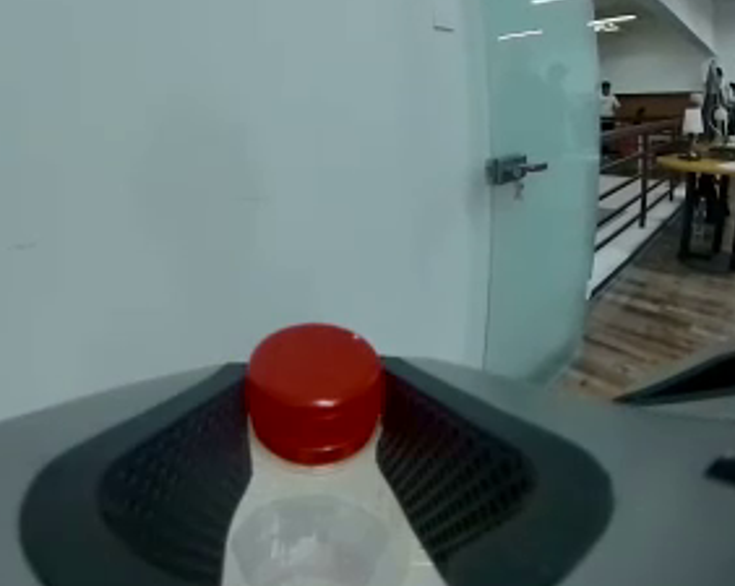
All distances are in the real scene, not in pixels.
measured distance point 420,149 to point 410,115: 10 cm
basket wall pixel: basket wall not visible
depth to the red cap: 10 cm
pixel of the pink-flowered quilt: not visible
